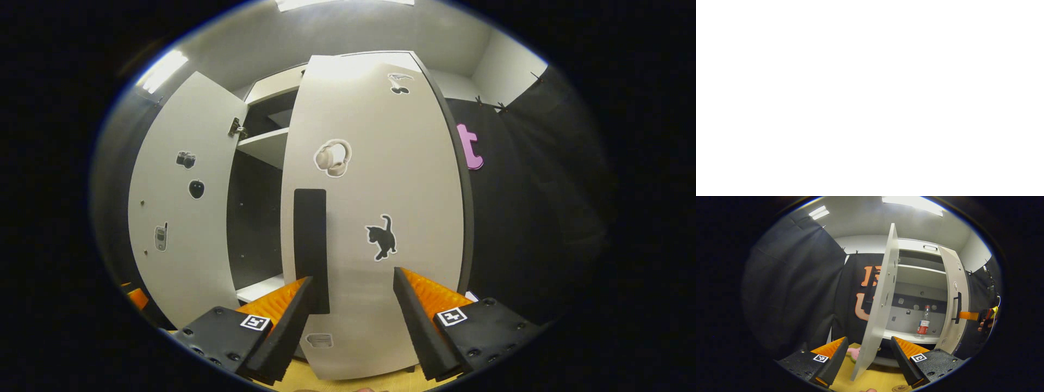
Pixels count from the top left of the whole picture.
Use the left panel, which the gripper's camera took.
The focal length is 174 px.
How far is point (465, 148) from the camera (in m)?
0.636
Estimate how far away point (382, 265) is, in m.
0.210
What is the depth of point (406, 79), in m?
0.250
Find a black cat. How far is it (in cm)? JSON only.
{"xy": [382, 237], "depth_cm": 21.5}
